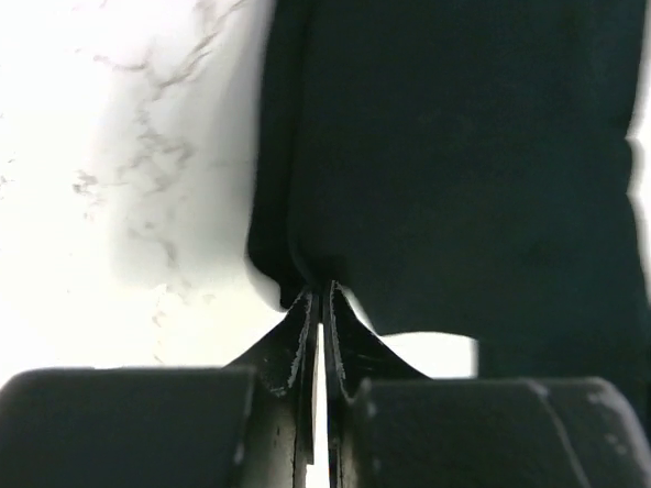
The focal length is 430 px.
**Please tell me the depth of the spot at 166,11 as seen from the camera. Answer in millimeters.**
I'd estimate 121 millimeters.

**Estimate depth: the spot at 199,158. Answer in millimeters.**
Close to 140 millimeters.

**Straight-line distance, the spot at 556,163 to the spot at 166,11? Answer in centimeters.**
Somewhere around 18.1 centimeters.

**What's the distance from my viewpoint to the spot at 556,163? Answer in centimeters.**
Maybe 20.7 centimeters.

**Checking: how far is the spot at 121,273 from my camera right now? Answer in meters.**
Roughly 0.140 meters from the viewpoint.

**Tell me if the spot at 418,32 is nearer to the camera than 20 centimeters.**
Yes.

